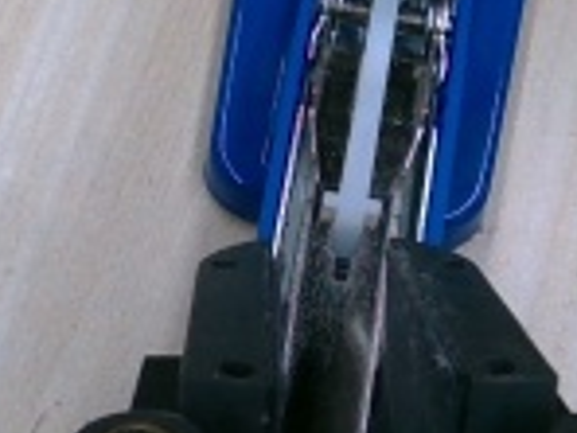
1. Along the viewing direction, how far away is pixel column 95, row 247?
about 14.8cm
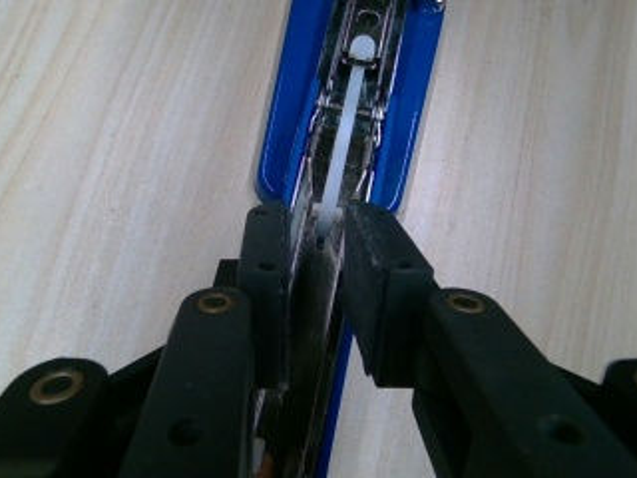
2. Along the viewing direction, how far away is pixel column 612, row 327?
about 15.1cm
